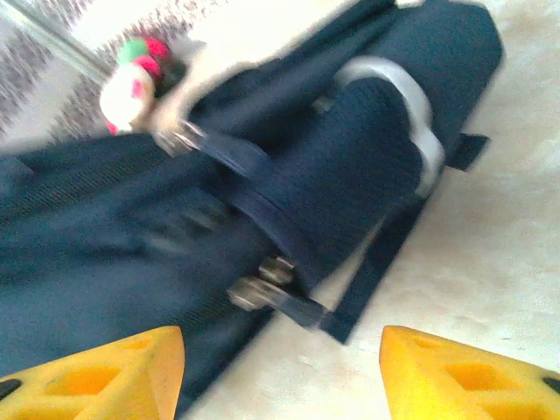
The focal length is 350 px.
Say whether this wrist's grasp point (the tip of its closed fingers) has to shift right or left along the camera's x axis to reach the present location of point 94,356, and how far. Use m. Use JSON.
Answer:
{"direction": "left", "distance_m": 0.040}

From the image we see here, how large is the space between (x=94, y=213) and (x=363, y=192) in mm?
107

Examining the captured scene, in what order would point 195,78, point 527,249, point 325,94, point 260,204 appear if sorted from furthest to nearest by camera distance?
point 195,78 → point 527,249 → point 325,94 → point 260,204

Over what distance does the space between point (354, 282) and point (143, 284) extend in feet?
0.566

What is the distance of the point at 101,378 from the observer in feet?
0.232

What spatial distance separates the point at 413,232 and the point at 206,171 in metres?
0.177

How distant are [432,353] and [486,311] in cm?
16.7

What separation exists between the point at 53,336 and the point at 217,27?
63.8cm

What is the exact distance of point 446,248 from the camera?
0.239m

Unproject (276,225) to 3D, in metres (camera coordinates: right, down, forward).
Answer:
(-0.002, 0.004, 0.125)

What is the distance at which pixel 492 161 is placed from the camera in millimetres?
246

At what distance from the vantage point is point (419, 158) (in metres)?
0.151

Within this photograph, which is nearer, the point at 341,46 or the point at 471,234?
the point at 341,46

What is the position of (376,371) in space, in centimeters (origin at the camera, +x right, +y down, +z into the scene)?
(6.6, 10.7, 23.3)

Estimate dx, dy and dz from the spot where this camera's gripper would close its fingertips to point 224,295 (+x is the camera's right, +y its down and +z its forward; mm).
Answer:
(-23, -2, 48)

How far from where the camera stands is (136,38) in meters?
0.686

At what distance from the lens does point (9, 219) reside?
13.1 centimetres

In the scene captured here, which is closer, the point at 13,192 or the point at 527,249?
the point at 13,192

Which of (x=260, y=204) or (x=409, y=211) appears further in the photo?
(x=409, y=211)

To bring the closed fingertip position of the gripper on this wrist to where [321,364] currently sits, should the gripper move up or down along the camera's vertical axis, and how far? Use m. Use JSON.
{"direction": "down", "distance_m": 0.078}

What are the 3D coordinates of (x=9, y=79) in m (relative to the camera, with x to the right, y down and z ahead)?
(-0.547, -0.271, 0.687)

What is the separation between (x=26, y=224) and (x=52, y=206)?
12 mm

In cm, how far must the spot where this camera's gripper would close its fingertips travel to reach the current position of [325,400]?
18.4

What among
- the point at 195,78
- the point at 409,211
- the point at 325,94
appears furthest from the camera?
the point at 195,78

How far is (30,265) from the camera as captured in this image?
135 mm

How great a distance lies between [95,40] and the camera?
0.746 meters

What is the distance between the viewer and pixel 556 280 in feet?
0.641
